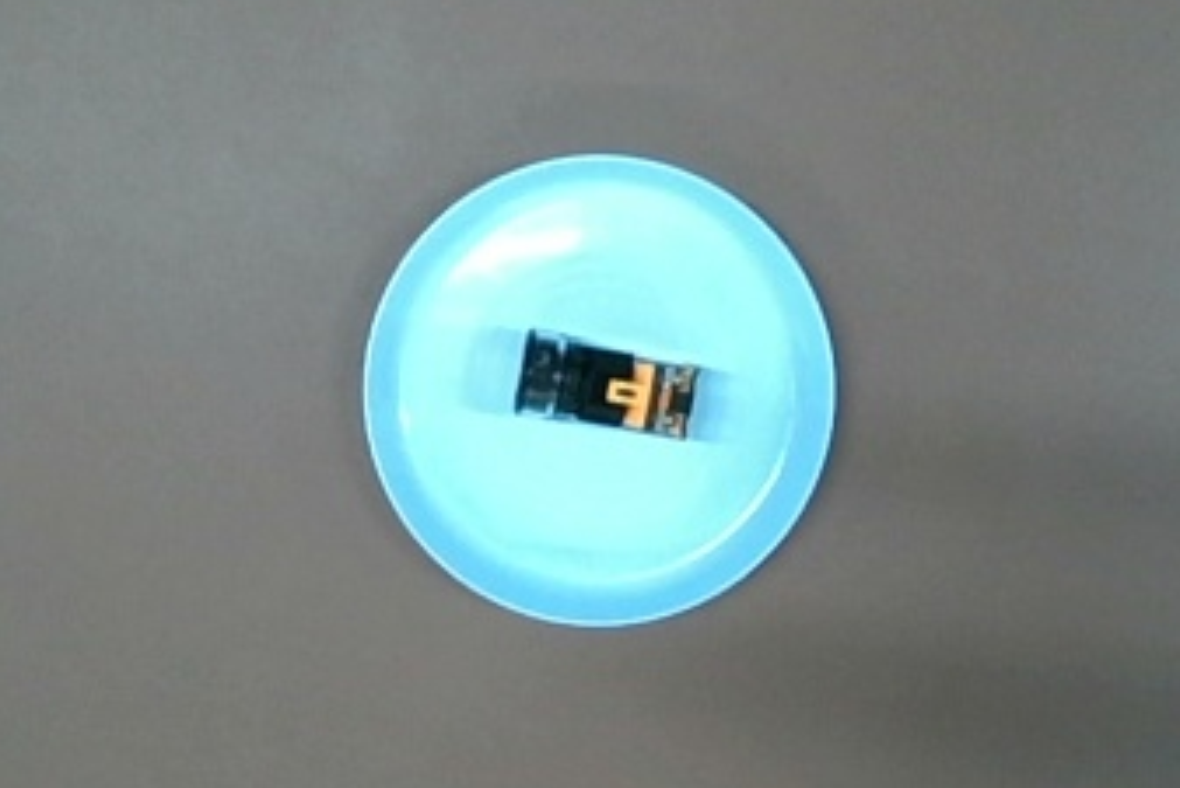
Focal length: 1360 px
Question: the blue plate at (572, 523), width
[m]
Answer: About 0.187 m

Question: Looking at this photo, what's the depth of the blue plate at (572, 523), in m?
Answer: About 0.558 m

